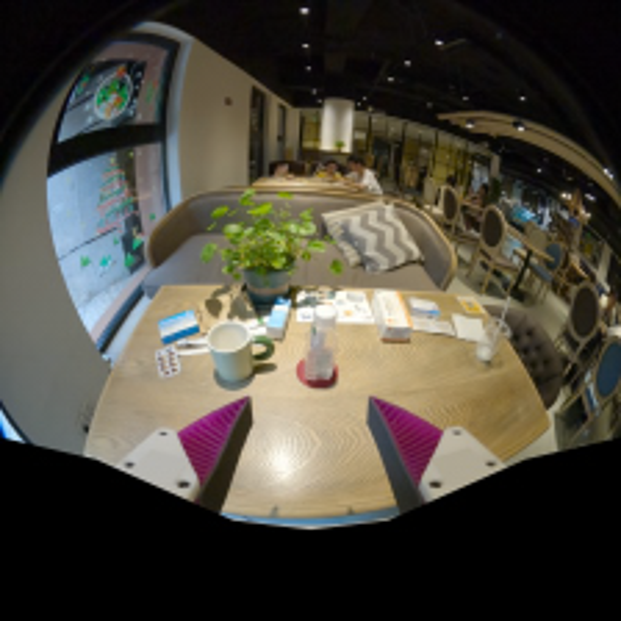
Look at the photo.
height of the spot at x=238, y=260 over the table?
Its height is 14.4 cm.
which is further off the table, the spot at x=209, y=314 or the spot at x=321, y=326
It's the spot at x=321, y=326.
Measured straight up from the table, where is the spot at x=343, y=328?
Its height is 0.0 cm.
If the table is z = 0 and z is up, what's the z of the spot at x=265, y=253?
It's 16.4 cm up.
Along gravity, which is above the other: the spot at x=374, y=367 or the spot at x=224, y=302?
The spot at x=224, y=302 is higher.
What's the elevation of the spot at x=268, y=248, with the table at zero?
It's 17.3 cm up.
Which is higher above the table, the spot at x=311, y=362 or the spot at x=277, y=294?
The spot at x=311, y=362 is higher.
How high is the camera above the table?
It's 41.4 cm up.
